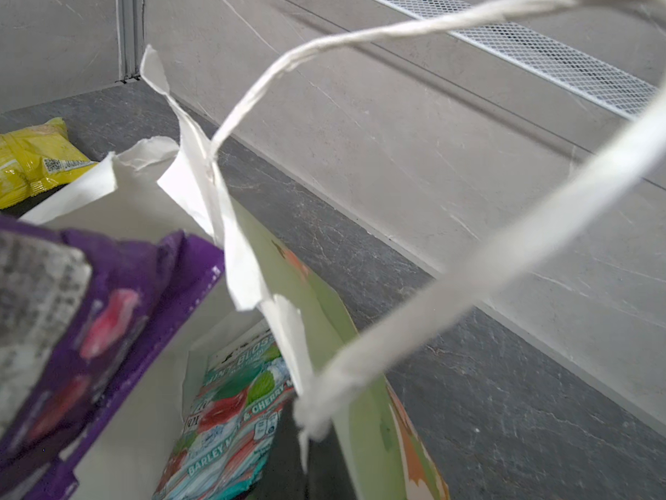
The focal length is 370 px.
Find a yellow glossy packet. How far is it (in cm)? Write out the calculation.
Position in the image: (18, 163)
Endpoints: (13, 131), (28, 196)
Span in the image = √((28 - 13)² + (196 - 131)²) = 67 px
Physical span ≈ 8.2 cm
Distance from the camera = focal length × physical span / span in the image = 370 × 8.2 / 67 = 45.3 cm
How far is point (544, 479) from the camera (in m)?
0.360
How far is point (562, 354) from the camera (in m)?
0.499
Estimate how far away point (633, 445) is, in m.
0.413
